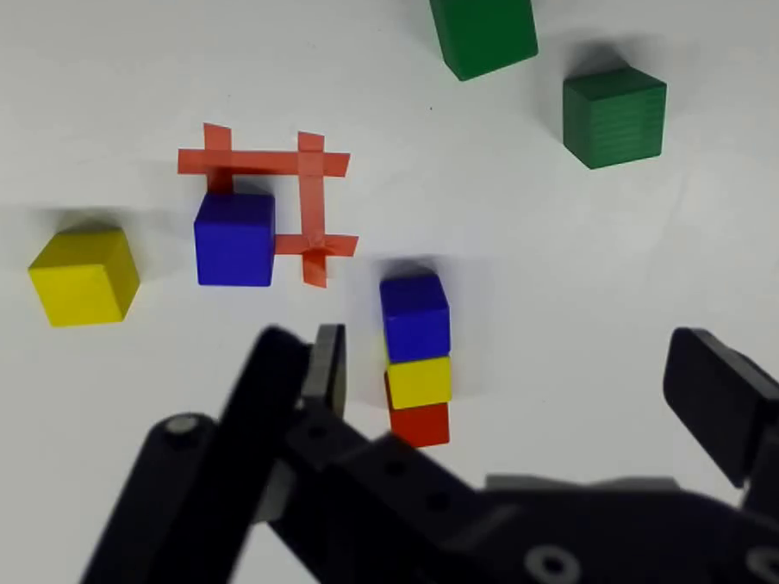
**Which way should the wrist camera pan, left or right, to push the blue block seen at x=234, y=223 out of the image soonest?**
right

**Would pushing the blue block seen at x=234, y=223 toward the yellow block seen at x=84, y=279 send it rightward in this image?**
no

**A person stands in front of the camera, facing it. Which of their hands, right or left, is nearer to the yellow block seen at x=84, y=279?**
right

